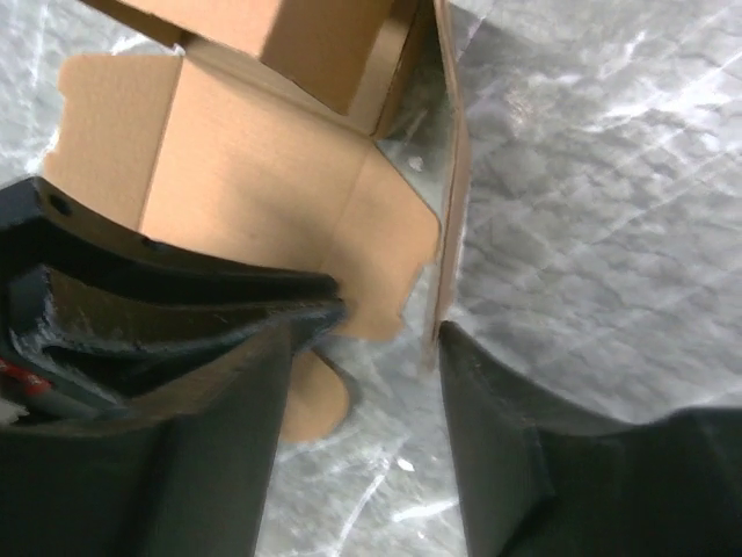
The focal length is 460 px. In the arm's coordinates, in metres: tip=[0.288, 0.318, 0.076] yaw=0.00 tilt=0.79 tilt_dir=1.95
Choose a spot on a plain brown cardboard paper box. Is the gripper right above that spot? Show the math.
Plain brown cardboard paper box: pixel (204, 151)
Going straight down, the gripper lands at: (417, 298)
Gap right in the image ≈ -0.110 m
Gap up in the image ≈ 0.069 m
Image right, in the arm's axes = (cos(yaw), sin(yaw)) = (cos(0.00), sin(0.00)) = (1.000, 0.000)
Image up, in the arm's axes = (-sin(yaw), cos(yaw)) = (0.000, 1.000)
Move = gap right × image right + gap up × image up = -0.110 × (1.000, 0.000) + 0.069 × (0.000, 1.000) = (-0.110, 0.069) m
New position = tip + move = (0.288, 0.318) + (-0.110, 0.069) = (0.178, 0.387) m
Distance to move = √((-0.110)² + 0.069²) = 0.130 m
Lined up (within 0.02 m)? 0.130 ≥ 0.02, so no
